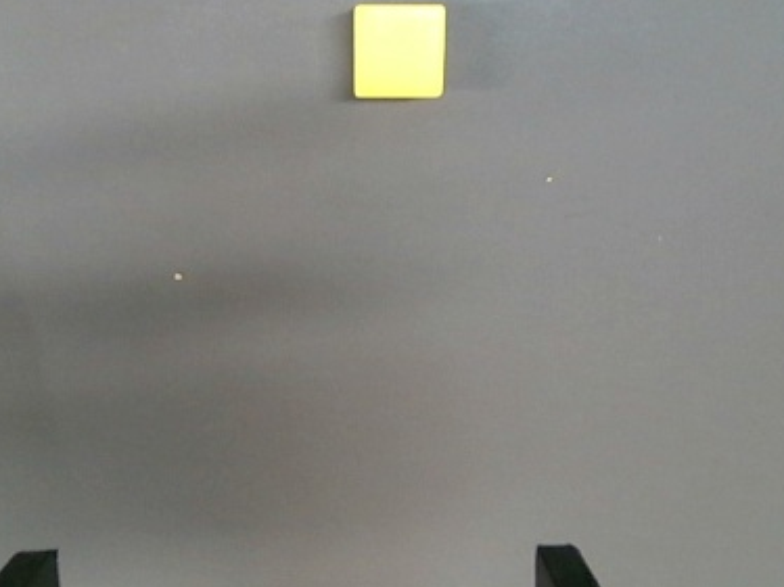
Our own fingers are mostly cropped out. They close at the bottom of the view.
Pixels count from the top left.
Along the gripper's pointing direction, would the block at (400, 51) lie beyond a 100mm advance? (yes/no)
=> Yes
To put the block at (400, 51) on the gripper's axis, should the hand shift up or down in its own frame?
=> Up
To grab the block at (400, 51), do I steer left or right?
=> Right
